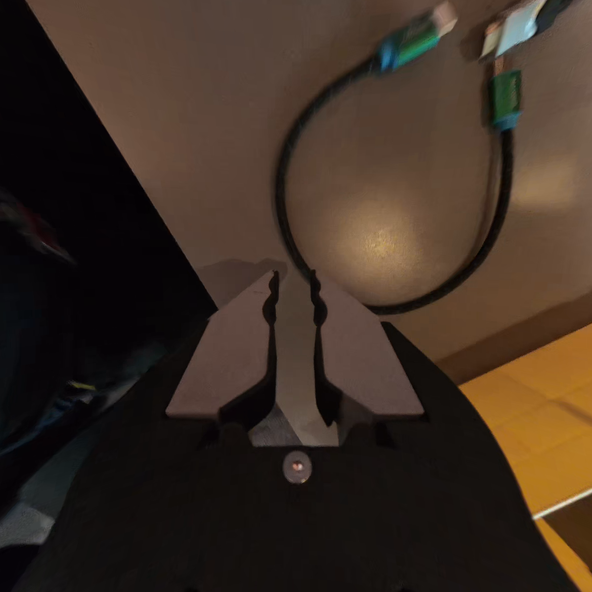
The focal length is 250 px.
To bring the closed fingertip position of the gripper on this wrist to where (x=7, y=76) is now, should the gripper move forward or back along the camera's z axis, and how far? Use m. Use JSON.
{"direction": "forward", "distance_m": 0.096}

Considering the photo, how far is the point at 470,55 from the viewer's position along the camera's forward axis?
0.164m

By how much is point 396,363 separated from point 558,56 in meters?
0.256

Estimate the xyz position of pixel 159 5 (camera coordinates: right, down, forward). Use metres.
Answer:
(-0.076, -0.163, 0.139)

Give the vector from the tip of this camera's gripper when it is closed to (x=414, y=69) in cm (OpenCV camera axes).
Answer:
(7.8, -13.4, 1.0)

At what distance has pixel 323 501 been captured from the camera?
4.5cm

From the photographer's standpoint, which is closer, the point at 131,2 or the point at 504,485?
the point at 504,485

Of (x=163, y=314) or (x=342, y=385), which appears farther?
(x=163, y=314)

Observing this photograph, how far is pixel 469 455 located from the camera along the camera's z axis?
5.6 centimetres

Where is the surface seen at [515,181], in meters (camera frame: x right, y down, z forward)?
(0.167, -0.087, 0.189)

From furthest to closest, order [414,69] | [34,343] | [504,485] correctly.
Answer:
[34,343], [414,69], [504,485]

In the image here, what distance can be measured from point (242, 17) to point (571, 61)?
0.224 metres

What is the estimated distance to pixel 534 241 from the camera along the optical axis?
203mm

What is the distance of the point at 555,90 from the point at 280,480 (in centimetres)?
29.1

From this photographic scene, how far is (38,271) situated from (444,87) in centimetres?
39.1

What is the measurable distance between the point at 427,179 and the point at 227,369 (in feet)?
0.626

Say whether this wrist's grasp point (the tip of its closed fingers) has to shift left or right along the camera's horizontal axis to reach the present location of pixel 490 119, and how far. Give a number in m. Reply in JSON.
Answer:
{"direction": "right", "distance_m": 0.138}

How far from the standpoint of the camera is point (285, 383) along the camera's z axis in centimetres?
20.7

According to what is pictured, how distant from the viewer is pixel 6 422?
238 millimetres

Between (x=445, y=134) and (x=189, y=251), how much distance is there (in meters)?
0.198

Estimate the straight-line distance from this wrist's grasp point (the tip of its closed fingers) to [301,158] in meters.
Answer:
0.081

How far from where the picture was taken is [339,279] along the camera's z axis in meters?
0.192

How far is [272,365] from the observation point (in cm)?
7.7

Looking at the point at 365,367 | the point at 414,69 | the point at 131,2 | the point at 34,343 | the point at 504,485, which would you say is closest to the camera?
the point at 504,485

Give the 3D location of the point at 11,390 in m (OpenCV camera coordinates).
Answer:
(-0.265, 0.088, 0.231)

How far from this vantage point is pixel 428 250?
194mm

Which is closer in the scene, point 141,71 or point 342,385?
point 342,385
